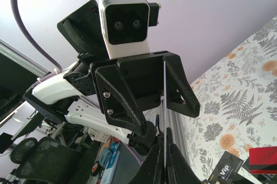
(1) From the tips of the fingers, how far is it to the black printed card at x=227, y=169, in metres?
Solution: Roughly 0.341 metres.
